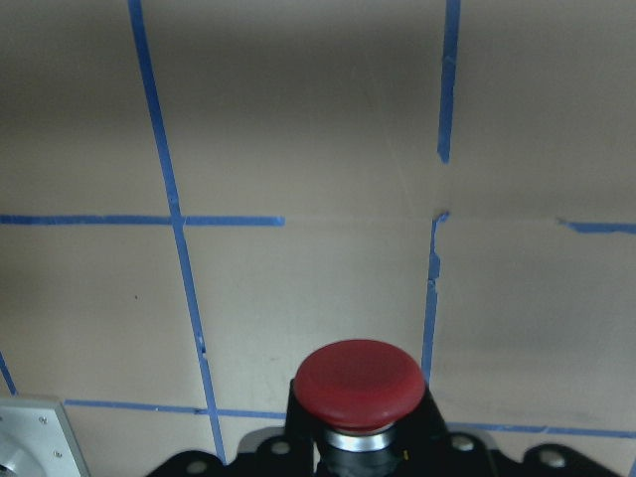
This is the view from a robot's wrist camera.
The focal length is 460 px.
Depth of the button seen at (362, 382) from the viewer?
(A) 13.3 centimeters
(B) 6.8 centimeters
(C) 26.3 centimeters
A
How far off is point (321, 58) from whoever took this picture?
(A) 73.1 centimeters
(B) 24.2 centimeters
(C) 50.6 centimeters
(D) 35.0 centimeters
D
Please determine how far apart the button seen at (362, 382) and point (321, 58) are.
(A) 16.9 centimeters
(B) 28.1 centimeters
B
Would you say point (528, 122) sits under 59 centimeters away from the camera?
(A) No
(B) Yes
B
